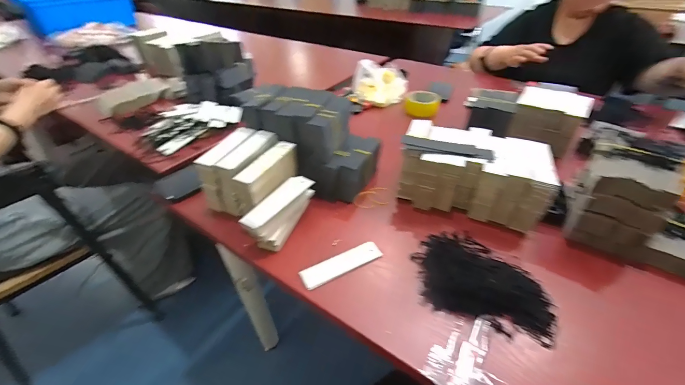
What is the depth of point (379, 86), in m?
0.91
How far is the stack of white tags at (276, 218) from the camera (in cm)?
50.2
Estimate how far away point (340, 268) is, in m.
0.45
